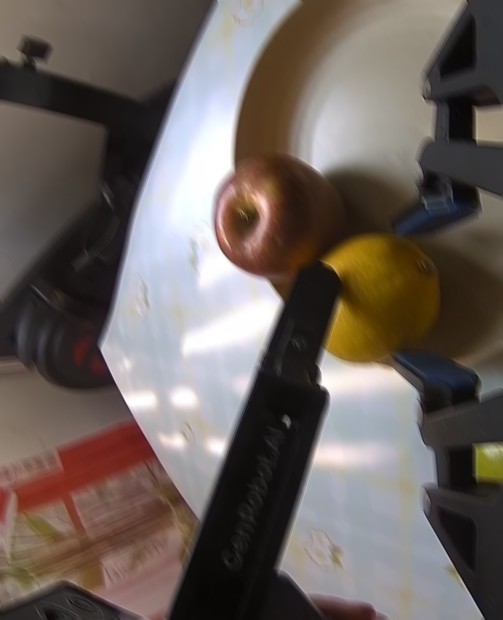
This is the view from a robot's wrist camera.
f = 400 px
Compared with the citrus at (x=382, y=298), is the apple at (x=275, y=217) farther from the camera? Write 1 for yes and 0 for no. 1
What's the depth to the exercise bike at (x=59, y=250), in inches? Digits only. 29.5
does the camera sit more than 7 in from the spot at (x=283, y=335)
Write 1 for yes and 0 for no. 0
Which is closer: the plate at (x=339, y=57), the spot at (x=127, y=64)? plate at (x=339, y=57)
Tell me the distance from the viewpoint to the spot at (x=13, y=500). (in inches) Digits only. 24.7
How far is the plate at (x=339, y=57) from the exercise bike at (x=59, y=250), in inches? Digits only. 28.2
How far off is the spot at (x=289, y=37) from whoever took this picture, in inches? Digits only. 7.2
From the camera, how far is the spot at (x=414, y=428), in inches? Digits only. 8.1
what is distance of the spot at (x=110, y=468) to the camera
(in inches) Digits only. 30.0
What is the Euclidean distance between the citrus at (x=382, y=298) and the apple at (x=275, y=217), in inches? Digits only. 2.7
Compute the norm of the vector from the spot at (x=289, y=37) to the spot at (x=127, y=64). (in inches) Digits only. 32.2
